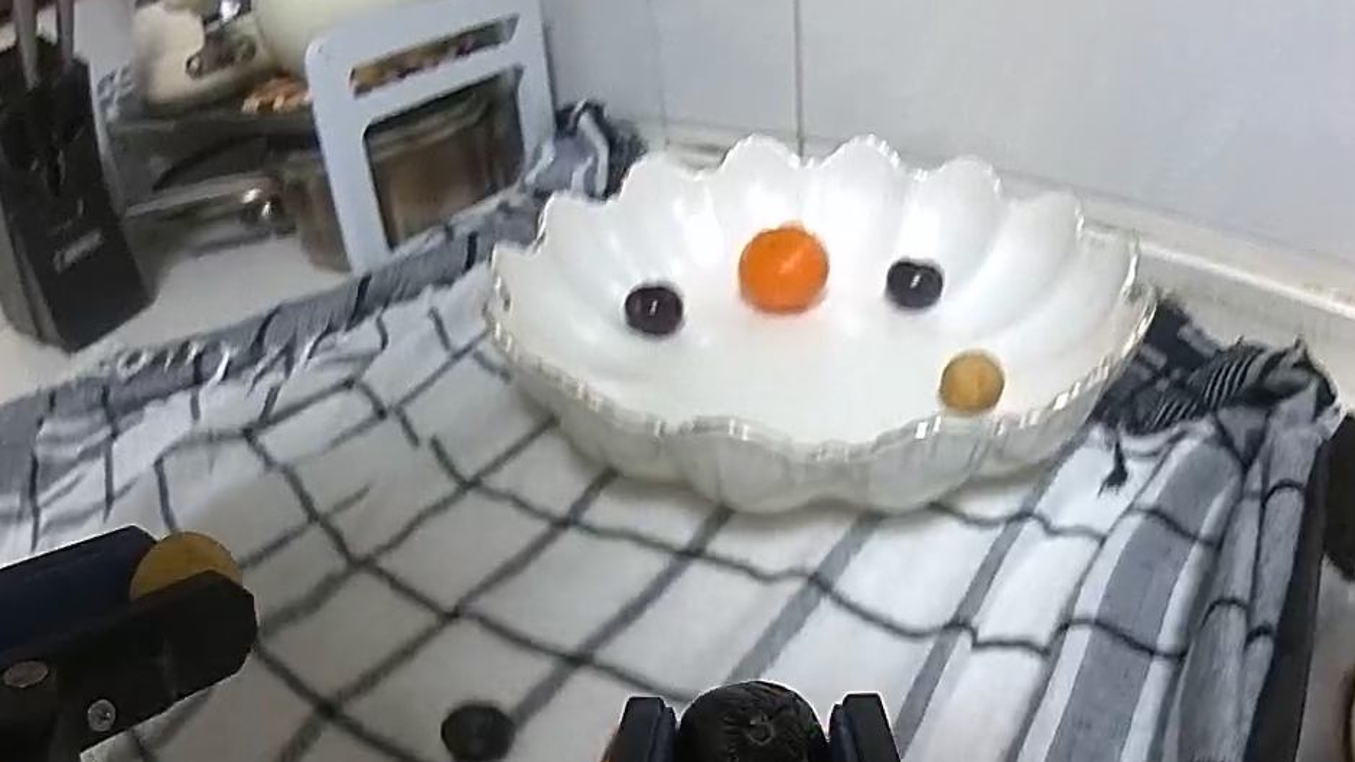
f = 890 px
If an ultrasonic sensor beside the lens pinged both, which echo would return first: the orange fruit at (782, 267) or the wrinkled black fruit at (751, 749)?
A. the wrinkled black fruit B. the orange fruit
A
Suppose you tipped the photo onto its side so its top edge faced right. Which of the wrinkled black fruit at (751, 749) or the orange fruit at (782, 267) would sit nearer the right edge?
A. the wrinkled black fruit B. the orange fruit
B
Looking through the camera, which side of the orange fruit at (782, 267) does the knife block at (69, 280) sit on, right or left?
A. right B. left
B
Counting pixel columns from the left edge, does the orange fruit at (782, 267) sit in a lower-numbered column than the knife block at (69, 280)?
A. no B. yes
A
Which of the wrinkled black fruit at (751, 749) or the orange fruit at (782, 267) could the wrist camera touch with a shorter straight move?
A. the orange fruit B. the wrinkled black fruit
B
